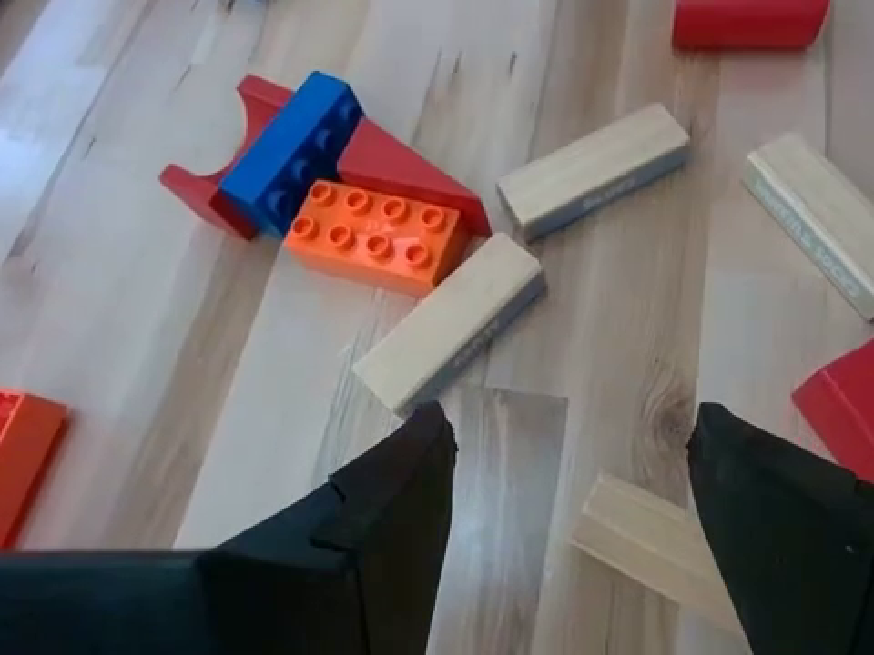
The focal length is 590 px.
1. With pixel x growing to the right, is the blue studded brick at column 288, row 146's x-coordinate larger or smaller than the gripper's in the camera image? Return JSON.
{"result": "smaller"}
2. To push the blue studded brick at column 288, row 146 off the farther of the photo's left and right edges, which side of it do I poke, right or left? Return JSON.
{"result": "left"}
